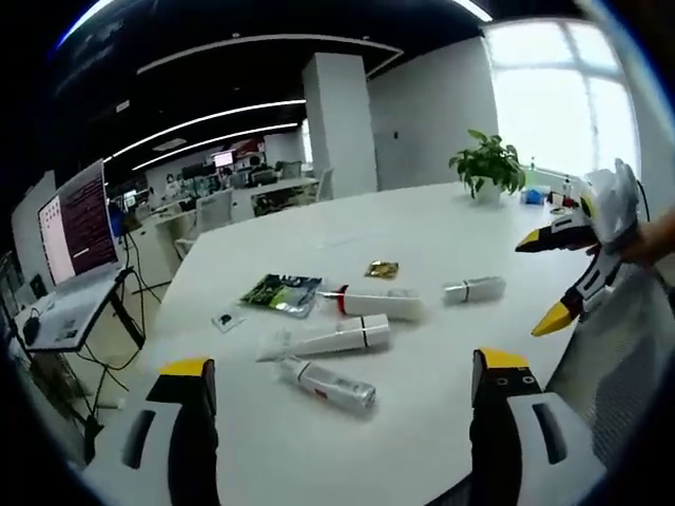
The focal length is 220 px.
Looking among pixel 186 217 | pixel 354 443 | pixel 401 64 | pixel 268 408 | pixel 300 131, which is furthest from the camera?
pixel 300 131

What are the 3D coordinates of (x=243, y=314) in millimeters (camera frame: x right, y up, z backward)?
(-184, -115, -377)

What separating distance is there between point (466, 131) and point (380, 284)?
262.6 cm

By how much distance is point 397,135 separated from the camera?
303.1 cm

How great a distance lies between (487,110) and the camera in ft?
5.590

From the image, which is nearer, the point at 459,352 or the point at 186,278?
the point at 459,352

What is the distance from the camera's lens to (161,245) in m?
1.920

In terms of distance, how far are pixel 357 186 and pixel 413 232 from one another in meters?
2.396

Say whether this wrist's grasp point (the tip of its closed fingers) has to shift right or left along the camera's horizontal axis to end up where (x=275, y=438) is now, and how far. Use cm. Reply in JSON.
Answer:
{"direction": "left", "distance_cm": 6.8}

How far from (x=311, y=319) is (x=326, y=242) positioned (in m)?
0.333

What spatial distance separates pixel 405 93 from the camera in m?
2.582

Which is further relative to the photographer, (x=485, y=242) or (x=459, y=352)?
(x=485, y=242)

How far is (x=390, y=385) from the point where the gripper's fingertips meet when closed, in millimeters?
156

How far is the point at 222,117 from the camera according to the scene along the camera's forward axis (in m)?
4.234

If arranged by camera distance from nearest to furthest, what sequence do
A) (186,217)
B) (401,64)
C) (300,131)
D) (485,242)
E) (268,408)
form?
1. (268,408)
2. (485,242)
3. (186,217)
4. (401,64)
5. (300,131)

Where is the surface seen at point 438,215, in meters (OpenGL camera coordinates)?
(0.367, 0.142, -0.795)

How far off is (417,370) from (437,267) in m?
0.268

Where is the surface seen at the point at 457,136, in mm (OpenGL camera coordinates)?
(1403, 1418, -2203)

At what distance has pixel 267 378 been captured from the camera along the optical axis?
0.808 feet

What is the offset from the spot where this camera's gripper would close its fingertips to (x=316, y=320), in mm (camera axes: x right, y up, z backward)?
(-38, -60, -224)

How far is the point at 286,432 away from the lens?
176 mm

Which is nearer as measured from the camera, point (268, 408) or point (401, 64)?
point (268, 408)

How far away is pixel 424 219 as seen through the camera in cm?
75.7

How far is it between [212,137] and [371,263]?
6.554m

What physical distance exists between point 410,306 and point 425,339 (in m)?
0.056

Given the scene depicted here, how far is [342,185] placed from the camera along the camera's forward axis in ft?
9.371

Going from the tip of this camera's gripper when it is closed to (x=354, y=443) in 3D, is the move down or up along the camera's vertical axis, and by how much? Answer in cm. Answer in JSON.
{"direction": "down", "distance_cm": 13.9}
